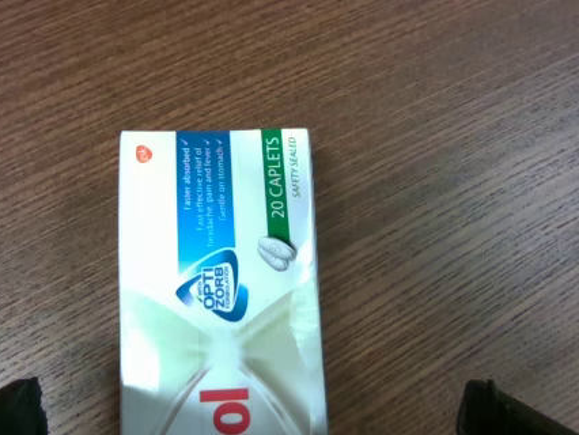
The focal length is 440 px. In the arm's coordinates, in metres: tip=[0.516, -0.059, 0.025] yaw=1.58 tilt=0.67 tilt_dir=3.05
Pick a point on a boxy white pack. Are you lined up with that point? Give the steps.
Boxy white pack: at (220, 337)
Where the gripper would land, going straight down: (246, 395)
Error right in the picture ~ -0.007 m
Error up in the picture ~ 0.014 m
Picture right, in the arm's axes = (cos(yaw), sin(yaw)) = (cos(1.58), sin(1.58)) = (-0.009, 1.000)
Picture up, in the arm's axes = (-sin(yaw), cos(yaw)) = (-1.000, -0.009)
Move = error right * picture right + error up * picture up = -0.007 * (-0.009, 1.000) + 0.014 * (-1.000, -0.009) = (-0.014, -0.007) m
Goal = tip + move = (0.516, -0.059) + (-0.014, -0.007) = (0.502, -0.066) m
Distance to move = sqrt((-0.014)**2 + (-0.007)**2) = 0.016 m
Lined up (within 0.02 m)? 0.016 < 0.02, so yes
